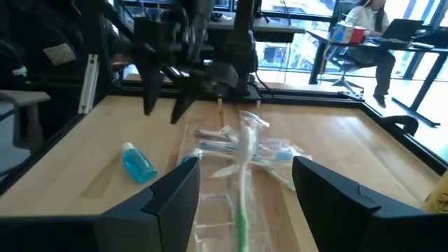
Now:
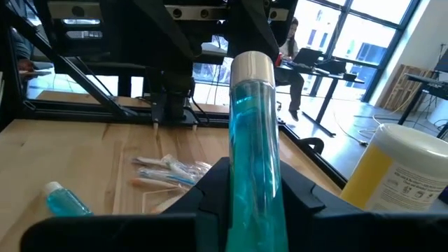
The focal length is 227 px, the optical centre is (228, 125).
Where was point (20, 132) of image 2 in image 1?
[110, 105]
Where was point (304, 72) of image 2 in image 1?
[395, 48]
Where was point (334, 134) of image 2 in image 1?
[437, 124]
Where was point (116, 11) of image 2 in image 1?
moved
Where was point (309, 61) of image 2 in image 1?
[404, 35]
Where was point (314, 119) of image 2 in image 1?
[408, 106]
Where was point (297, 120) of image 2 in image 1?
[384, 106]
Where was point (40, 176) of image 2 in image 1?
[120, 139]
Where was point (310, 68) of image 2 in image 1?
[405, 43]
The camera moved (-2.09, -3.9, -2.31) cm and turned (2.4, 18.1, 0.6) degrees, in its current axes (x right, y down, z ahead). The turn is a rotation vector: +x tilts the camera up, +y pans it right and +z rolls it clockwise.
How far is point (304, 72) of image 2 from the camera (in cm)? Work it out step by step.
Match in image 1: (395, 48)
Lens distortion: small
Corrected for the turn = (395, 48) rotated by (-2.4, -18.1, -0.6) degrees = (301, 68)
Shift in y = 68 - 72 = -4 px, too small to triangulate
Estimated depth ≈ 264.2 cm
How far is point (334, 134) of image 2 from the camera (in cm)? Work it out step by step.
Match in image 1: (437, 124)
Lens distortion: small
Corrected for the turn = (437, 124) rotated by (-2.4, -18.1, -0.6) degrees = (332, 131)
Shift in y = 131 - 134 = -3 px, too small to triangulate
Estimated depth ≈ 318.7 cm
